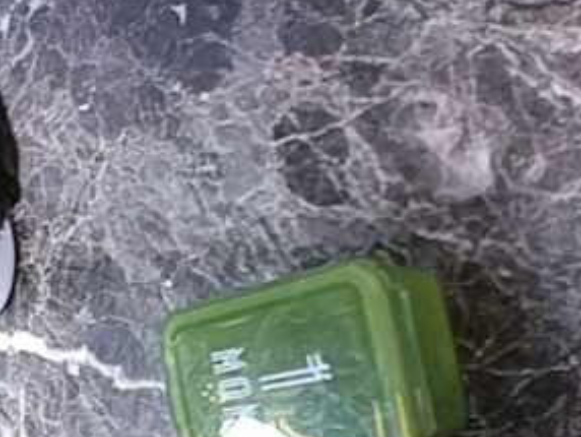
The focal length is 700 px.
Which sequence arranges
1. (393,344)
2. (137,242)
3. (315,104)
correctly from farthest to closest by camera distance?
1. (137,242)
2. (315,104)
3. (393,344)

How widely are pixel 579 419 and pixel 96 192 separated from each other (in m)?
0.112

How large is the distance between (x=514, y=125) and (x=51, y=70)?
0.121 m

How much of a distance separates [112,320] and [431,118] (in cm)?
8.4

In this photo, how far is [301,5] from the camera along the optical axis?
123mm

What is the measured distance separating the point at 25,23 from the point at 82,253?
0.070 metres

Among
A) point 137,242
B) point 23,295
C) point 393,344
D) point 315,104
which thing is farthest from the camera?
point 23,295

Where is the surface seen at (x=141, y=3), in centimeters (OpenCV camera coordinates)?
(-3.4, -4.8, 15.0)

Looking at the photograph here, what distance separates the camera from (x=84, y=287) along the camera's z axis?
6.15 inches

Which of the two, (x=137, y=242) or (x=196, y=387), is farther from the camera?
(x=137, y=242)

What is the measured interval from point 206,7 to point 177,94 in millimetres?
19

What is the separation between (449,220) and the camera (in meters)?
0.104

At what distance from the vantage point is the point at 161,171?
0.466ft

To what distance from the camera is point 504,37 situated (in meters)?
0.100

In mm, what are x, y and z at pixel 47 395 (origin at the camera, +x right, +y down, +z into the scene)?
(-62, 44, 165)

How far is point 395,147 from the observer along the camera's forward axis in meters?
0.110

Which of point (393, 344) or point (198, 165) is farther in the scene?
point (198, 165)

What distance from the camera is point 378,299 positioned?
84 mm

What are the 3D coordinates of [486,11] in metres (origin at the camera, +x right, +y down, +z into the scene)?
(0.030, -0.032, 0.102)

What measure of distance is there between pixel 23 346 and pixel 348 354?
11.8 cm

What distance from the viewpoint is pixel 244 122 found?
0.129m

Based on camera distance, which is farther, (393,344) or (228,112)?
(228,112)

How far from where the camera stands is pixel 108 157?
0.153m
